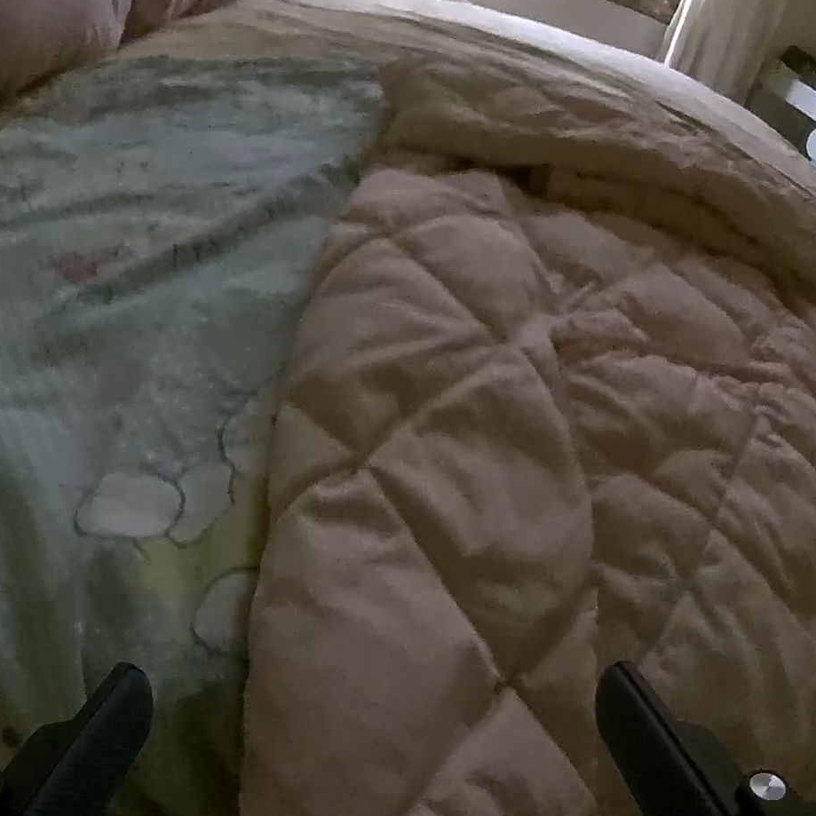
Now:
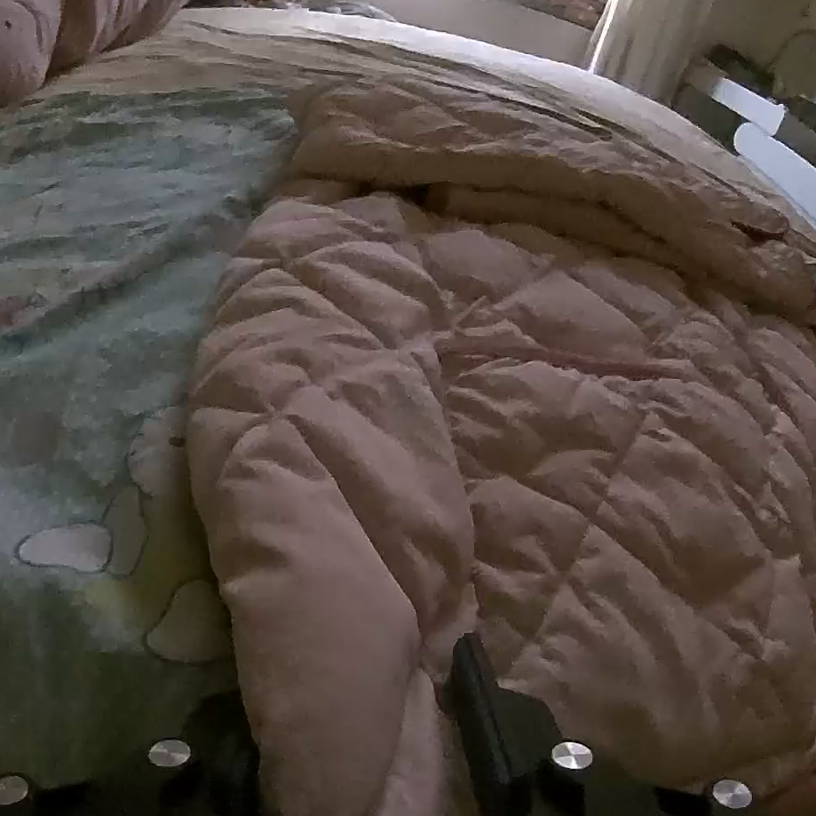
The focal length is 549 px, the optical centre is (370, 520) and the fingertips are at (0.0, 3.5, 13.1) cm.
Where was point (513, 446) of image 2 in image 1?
[639, 442]
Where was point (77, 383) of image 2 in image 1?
[171, 335]
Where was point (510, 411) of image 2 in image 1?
[633, 406]
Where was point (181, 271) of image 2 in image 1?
[279, 231]
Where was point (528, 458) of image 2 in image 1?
[653, 456]
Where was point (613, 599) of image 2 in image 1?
[731, 609]
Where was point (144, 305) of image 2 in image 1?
[241, 262]
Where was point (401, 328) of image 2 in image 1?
[515, 309]
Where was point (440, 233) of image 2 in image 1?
[543, 216]
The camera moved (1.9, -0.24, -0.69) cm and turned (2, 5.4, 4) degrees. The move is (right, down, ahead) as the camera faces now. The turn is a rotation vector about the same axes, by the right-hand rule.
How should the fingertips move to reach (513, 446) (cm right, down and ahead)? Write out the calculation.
In image 1: (639, 442)
Lens distortion: too large to triangulate
Estimated depth: about 16.9 cm
Right of the camera: about 4.6 cm
Down from the camera: about -2.4 cm
From the fingertips = (right, down, depth) - fingertips = (4.6, -2.4, 16.9) - (0.0, 3.5, 13.1) = (4.6, -5.9, 3.8) cm
Between the fingers? no
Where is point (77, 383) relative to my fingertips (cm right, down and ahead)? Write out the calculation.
In image 1: (171, 335)
Lens distortion: too large to triangulate
Estimated depth: about 19.8 cm
Right of the camera: about -12.1 cm
Down from the camera: about -5.7 cm
From the fingertips = (right, down, depth) - fingertips = (-12.1, -5.7, 19.8) - (0.0, 3.5, 13.1) = (-12.1, -9.2, 6.7) cm
Between the fingers? no
